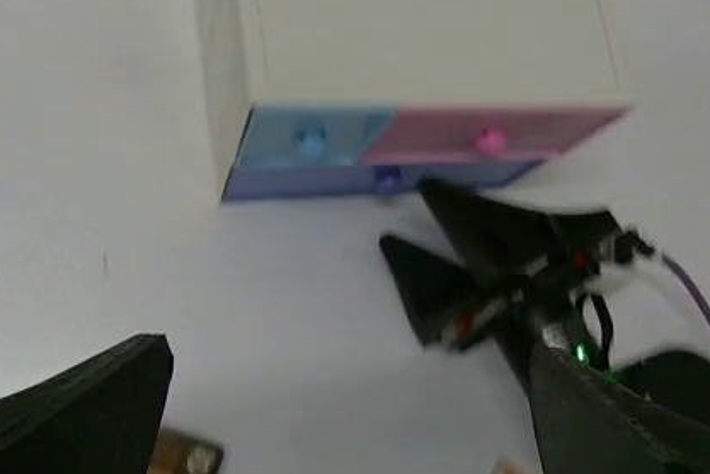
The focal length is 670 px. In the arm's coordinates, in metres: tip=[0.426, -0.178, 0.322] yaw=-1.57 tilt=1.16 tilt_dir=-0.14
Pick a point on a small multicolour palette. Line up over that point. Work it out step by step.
Small multicolour palette: at (184, 469)
Where the gripper would land: (208, 419)
Error right in the image ≈ -0.013 m
Error up in the image ≈ -0.032 m
Image right, in the arm's axes = (cos(yaw), sin(yaw)) = (cos(-1.57), sin(-1.57)) = (0.001, -1.000)
Image up, in the arm's axes = (-sin(yaw), cos(yaw)) = (1.000, 0.001)
Move = error right · image right + error up · image up = -0.013 · (0.001, -1.000) + (-0.032) · (1.000, 0.001) = (-0.032, 0.013) m
New position = tip + move = (0.426, -0.178) + (-0.032, 0.013) = (0.394, -0.165) m
Distance to move = √((-0.032)² + 0.013²) = 0.035 m
Already lined up (within 0.02 m)? 0.035 ≥ 0.02, so no
